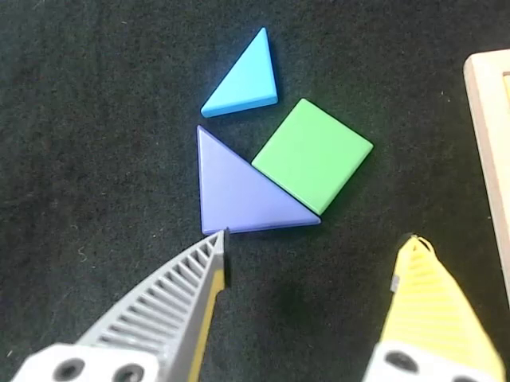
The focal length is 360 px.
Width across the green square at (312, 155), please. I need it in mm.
Probably around 34 millimetres.

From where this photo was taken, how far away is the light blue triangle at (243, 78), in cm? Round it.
I'd estimate 15 centimetres.

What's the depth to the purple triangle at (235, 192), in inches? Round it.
Estimated at 6 inches.

